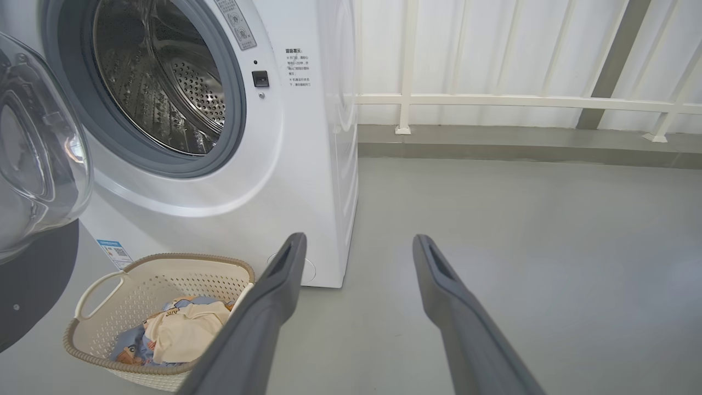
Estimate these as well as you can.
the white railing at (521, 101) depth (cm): 107
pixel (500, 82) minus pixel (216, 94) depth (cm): 43
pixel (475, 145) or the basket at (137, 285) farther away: pixel (475, 145)
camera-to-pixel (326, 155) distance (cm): 41
